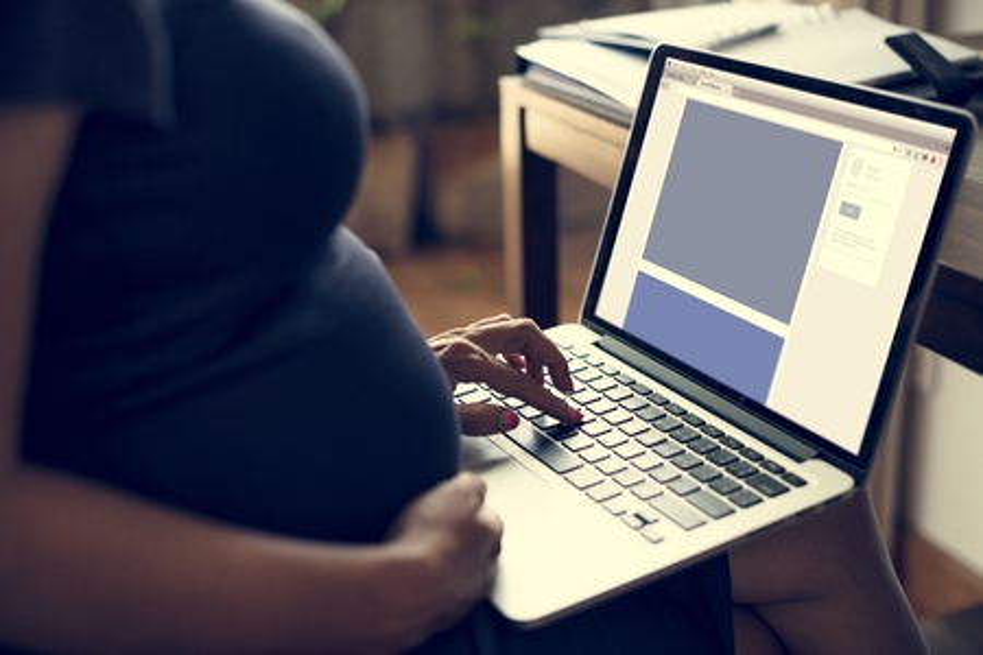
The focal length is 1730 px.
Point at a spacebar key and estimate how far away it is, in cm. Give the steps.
Position in the image: (545, 448)
Opposite edges: (510, 431), (577, 468)
Size in the image = √((577 − 510)² + (468 − 431)²) = 77 px
Real size ≈ 4.5 cm
Depth = focal length × real size ÷ size in the image = 1730 × 4.5 ÷ 77 = 101.1 cm
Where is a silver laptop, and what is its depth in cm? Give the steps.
Position in the image: (724, 326)
Opposite edges: (540, 623), (872, 94)
Size in the image = √((872 − 540)² + (623 − 94)²) = 625 px
Real size ≈ 35.7 cm
Depth = focal length × real size ÷ size in the image = 1730 × 35.7 ÷ 625 = 98.8 cm
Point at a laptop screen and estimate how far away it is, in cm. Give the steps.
Position in the image: (770, 241)
Opposite edges: (691, 62), (857, 450)
Size in the image = √((857 − 691)² + (450 − 62)²) = 422 px
Real size ≈ 24.7 cm
Depth = focal length × real size ÷ size in the image = 1730 × 24.7 ÷ 422 = 101.3 cm
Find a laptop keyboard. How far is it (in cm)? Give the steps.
Position in the image: (641, 450)
Opposite edges: (466, 385), (802, 485)
Size in the image = √((802 − 466)² + (485 − 385)²) = 351 px
Real size ≈ 20.1 cm
Depth = focal length × real size ÷ size in the image = 1730 × 20.1 ÷ 351 = 99.1 cm
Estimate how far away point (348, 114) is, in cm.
84.0
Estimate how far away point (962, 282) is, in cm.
97.1
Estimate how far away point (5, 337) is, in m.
0.745
